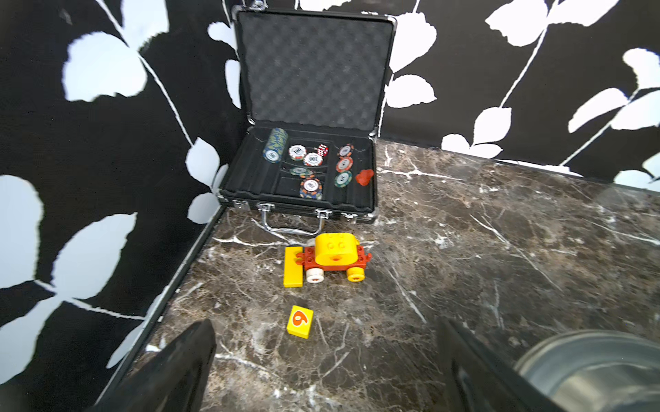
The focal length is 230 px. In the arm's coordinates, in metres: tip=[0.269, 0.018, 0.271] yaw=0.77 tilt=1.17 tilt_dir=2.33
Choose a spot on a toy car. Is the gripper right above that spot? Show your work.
Toy car: at (335, 252)
Where the gripper would land: (316, 381)
Gap right in the picture: about 0.023 m
Gap up in the picture: about 0.134 m
Picture right, in the arm's axes = (cos(yaw), sin(yaw)) = (cos(0.77), sin(0.77)) = (0.718, 0.696)
Picture up, in the arm's axes = (-sin(yaw), cos(yaw)) = (-0.696, 0.718)
Move = gap right * picture right + gap up * picture up = 0.023 * (0.718, 0.696) + 0.134 * (-0.696, 0.718) = (-0.077, 0.112) m
Target = tip + move = (0.269, 0.018) + (-0.077, 0.112) = (0.192, 0.130) m
Distance to move = sqrt((-0.077)^2 + 0.112^2) = 0.136 m
Lined up (within 0.02 m)? 0.136 >= 0.02, so no
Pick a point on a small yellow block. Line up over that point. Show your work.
Small yellow block: at (299, 327)
Where the gripper would land: (316, 381)
Gap right in the picture: about -0.024 m
Gap up in the picture: about 0.053 m
Picture right, in the arm's axes = (cos(yaw), sin(yaw)) = (cos(0.77), sin(0.77)) = (0.718, 0.696)
Picture up, in the arm's axes = (-sin(yaw), cos(yaw)) = (-0.696, 0.718)
Move = gap right * picture right + gap up * picture up = -0.024 * (0.718, 0.696) + 0.053 * (-0.696, 0.718) = (-0.054, 0.021) m
Target = tip + move = (0.269, 0.018) + (-0.054, 0.021) = (0.215, 0.039) m
Distance to move = sqrt((-0.054)^2 + 0.021^2) = 0.058 m
Lined up already (within 0.02 m)? 0.058 >= 0.02, so no
